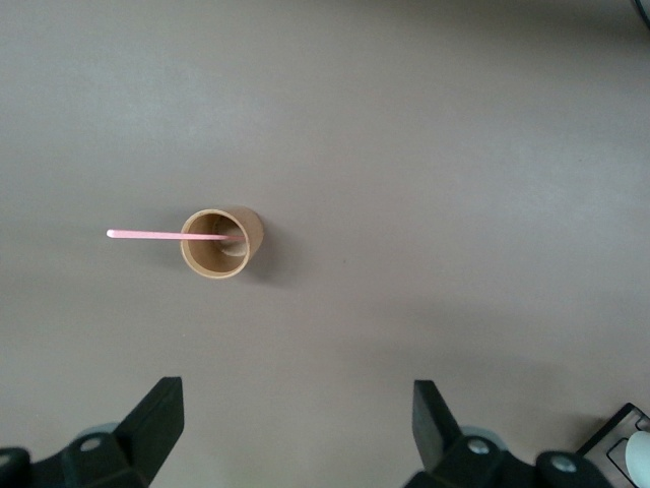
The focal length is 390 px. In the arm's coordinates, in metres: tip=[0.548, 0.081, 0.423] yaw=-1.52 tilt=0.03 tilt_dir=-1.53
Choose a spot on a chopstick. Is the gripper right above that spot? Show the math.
Chopstick: pixel (165, 235)
Going straight down, the gripper lands at: (310, 253)
Error right in the image ≈ -0.153 m
Error up in the image ≈ 0.042 m
Image right, in the arm's axes = (cos(yaw), sin(yaw)) = (cos(-1.52), sin(-1.52)) = (0.051, -0.999)
Image up, in the arm's axes = (-sin(yaw), cos(yaw)) = (0.999, 0.051)
Move = error right * image right + error up * image up = -0.153 * (0.051, -0.999) + 0.042 * (0.999, 0.051) = (0.034, 0.155) m
Target = tip + move = (0.548, 0.081) + (0.034, 0.155) = (0.582, 0.236) m
Length of the move = sqrt(0.034^2 + 0.155^2) = 0.159 m
Lined up (within 0.02 m)? 0.159 >= 0.02, so no
